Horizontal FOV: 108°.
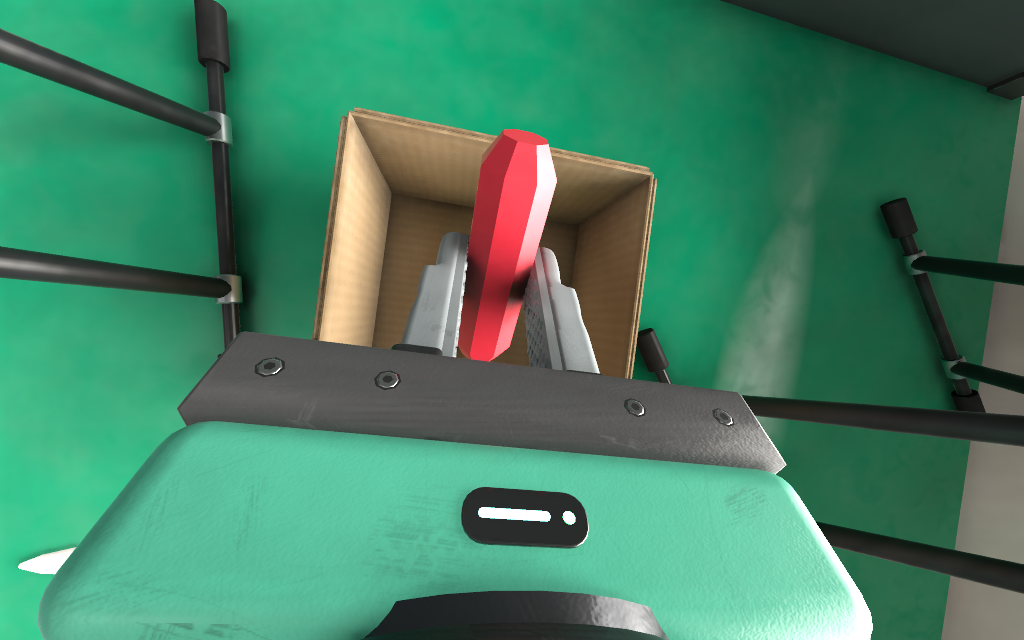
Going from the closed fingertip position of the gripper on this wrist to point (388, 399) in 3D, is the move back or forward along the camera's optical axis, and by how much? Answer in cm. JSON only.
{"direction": "back", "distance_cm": 9.5}

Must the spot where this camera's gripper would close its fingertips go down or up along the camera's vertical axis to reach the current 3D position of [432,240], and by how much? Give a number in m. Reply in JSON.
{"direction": "up", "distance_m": 0.049}

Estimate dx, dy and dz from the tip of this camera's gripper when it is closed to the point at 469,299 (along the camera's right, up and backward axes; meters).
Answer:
(-0.011, -0.018, 0.009)

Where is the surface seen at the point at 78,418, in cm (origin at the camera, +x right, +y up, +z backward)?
(-36.5, -8.3, -31.5)

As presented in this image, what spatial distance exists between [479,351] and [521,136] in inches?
3.50

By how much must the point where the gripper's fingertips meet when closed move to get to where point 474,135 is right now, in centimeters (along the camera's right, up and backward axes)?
(-1.6, 8.4, -6.1)

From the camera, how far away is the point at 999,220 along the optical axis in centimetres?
46.2

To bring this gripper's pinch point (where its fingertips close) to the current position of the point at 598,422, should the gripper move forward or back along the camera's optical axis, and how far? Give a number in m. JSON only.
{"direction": "back", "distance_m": 0.089}

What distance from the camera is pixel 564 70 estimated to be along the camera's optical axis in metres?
0.375

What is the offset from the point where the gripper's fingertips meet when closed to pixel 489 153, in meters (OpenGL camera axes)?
(-0.001, 0.028, 0.041)

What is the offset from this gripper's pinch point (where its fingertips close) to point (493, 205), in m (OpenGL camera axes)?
(0.000, 0.012, 0.037)

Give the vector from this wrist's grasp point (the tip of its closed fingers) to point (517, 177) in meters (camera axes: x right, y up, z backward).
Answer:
(0.008, 0.019, 0.044)

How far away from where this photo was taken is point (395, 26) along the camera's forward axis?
349 mm

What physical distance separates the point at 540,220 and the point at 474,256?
0.028 metres

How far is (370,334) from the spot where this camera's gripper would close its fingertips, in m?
0.211

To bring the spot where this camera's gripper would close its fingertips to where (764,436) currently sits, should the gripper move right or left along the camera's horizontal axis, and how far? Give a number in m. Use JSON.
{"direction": "right", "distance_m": 0.060}

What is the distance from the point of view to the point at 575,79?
1.236 feet

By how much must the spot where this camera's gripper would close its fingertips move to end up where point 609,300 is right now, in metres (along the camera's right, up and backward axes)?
(0.079, -0.012, -0.115)

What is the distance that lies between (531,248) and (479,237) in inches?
0.78

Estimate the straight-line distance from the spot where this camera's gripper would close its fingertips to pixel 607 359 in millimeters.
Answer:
140
